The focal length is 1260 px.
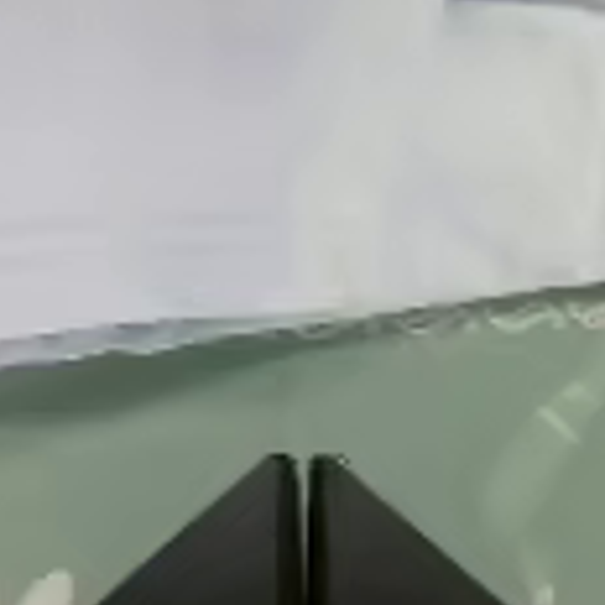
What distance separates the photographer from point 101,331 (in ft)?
0.963

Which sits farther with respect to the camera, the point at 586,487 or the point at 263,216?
the point at 586,487

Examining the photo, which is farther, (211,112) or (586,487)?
(586,487)

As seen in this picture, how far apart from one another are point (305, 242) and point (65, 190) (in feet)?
0.221

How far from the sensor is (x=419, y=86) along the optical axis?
33.6cm

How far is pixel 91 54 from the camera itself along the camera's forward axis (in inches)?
11.12

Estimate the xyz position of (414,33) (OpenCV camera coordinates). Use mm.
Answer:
(30, -71, 333)

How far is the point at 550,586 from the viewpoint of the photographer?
15.33 inches

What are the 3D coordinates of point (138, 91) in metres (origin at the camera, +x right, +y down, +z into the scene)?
(-0.038, -0.049, 0.290)

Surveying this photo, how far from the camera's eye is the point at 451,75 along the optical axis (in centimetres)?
34.2

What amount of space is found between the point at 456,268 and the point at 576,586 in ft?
0.386

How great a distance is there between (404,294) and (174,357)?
7.2 cm

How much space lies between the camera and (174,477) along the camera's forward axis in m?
0.309

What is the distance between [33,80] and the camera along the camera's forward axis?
0.906 feet

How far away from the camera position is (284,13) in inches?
12.17

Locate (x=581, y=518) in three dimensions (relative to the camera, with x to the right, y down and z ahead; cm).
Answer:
(8.8, 6.8, 39.4)

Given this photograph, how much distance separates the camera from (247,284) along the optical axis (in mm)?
314

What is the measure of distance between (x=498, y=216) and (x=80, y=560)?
0.151 meters

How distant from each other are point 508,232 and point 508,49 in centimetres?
5.2

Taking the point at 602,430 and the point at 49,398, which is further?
the point at 602,430

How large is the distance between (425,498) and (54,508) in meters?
0.113
